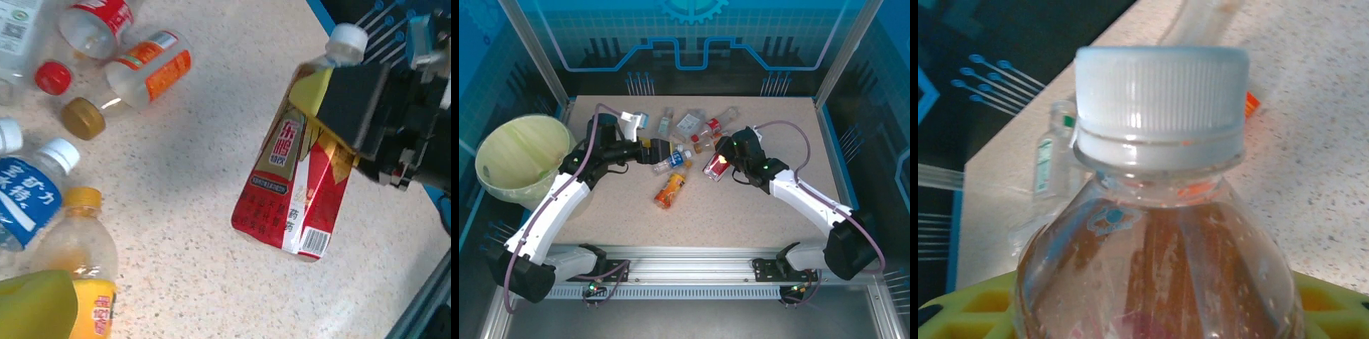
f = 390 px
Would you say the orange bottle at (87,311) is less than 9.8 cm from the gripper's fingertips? no
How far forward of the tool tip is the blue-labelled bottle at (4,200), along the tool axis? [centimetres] 15.7 cm
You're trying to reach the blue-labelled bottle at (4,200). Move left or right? left
